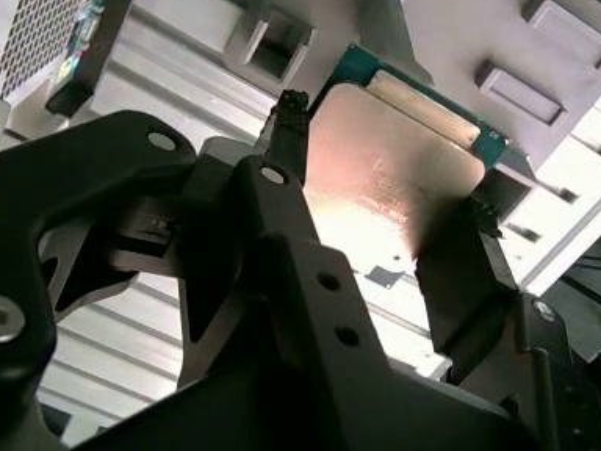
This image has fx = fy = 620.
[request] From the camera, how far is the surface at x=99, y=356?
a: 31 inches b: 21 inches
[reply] b: 21 inches
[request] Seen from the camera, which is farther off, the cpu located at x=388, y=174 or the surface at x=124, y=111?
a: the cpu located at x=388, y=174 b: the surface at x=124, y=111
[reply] a: the cpu located at x=388, y=174
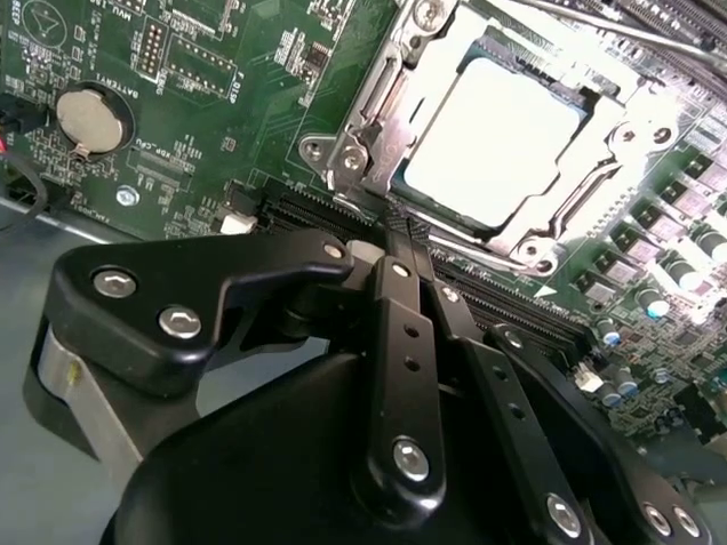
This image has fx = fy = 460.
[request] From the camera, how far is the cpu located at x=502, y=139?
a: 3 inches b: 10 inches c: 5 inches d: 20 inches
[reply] c: 5 inches
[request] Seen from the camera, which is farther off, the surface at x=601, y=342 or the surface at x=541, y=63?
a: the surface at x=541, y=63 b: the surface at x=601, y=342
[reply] b: the surface at x=601, y=342
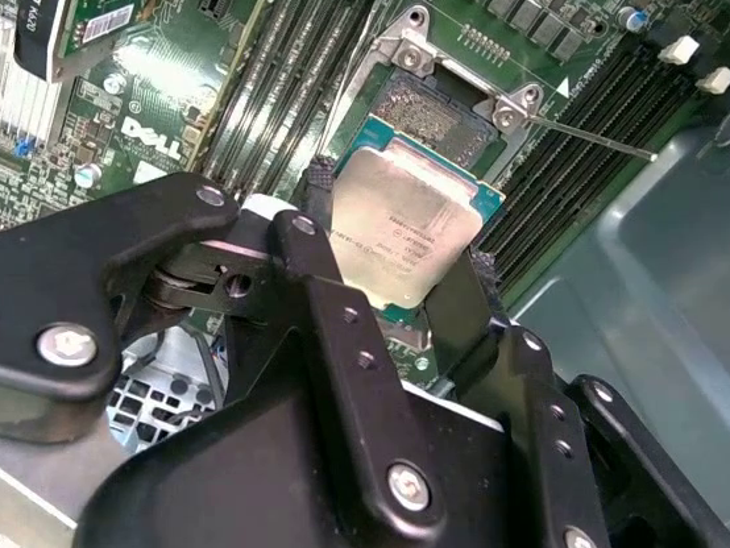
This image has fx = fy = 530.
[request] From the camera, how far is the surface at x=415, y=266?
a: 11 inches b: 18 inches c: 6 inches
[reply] c: 6 inches
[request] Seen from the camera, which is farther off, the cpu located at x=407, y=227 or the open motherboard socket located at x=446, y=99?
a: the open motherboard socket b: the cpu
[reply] a: the open motherboard socket
